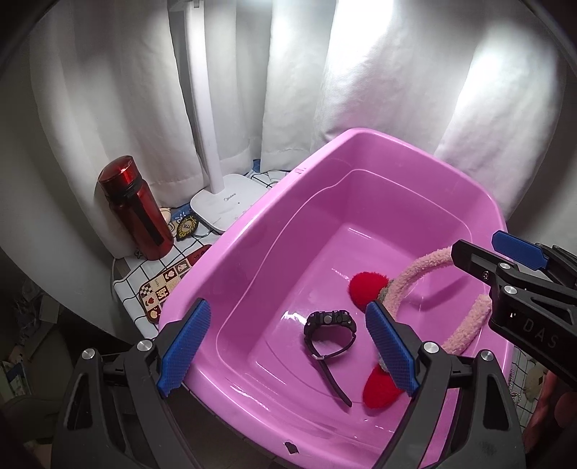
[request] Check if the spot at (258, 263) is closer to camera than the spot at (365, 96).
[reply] yes
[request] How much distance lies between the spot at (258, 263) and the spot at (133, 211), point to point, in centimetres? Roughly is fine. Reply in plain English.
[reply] The actual distance between the spot at (258, 263) and the spot at (133, 211) is close to 22 cm.
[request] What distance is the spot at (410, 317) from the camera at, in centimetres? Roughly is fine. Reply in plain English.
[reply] From the lens, the spot at (410, 317) is about 30 cm away.
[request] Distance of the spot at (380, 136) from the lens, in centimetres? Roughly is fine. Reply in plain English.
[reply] In camera coordinates, the spot at (380, 136) has a depth of 27 cm.
